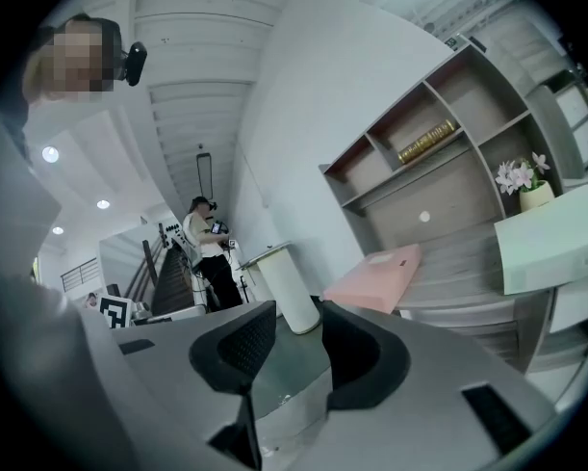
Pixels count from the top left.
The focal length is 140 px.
Prompt: depth of pixel (x=217, y=169)
Response: The z-distance from the camera to pixel (x=217, y=169) is 2.44m.

Prompt: Out of pixel (x=349, y=181) and the pink case at pixel (x=380, y=279), which one is the farther away?
Response: Given pixel (x=349, y=181) and the pink case at pixel (x=380, y=279), the farther one from the lens is pixel (x=349, y=181).

Prompt: Depth reading at pixel (x=184, y=199)?
Response: Judging by eye, pixel (x=184, y=199) is 2.71m from the camera.

Prompt: Compare the depth of pixel (x=190, y=187) and pixel (x=199, y=169); which is closer to the camera?
Response: Pixel (x=190, y=187) and pixel (x=199, y=169) differ in depth, and the closer of them is pixel (x=199, y=169).

Prompt: How far is pixel (x=266, y=194) from me, looking through this camera?
Response: The z-distance from the camera to pixel (x=266, y=194) is 1.73m.

Prompt: From the camera, how far is pixel (x=316, y=260)?
Response: From where the picture was taken, pixel (x=316, y=260) is about 1.35m away.

